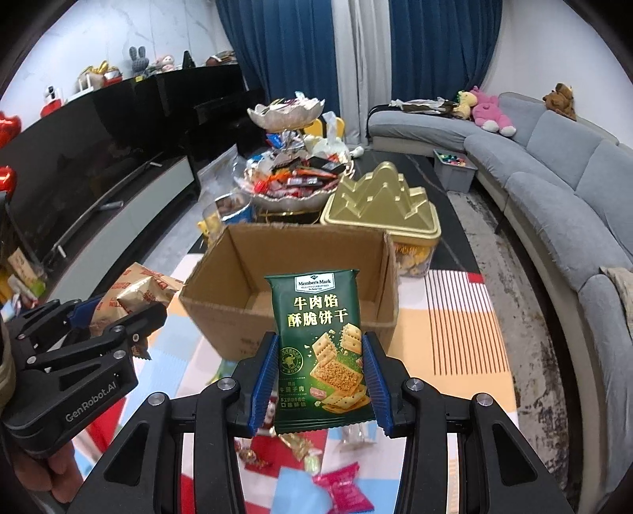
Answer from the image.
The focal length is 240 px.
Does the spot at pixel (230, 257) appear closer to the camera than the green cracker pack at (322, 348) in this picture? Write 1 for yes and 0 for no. 0
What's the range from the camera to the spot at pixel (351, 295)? Its depth is about 12.3 centimetres.
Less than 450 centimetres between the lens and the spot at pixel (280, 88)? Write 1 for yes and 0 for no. 1
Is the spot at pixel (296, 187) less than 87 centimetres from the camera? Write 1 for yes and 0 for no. 1
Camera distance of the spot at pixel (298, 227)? The camera is 31.9 centimetres from the spot at pixel (298, 227).
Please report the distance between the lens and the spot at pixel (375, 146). Its depth is about 166.7 centimetres.
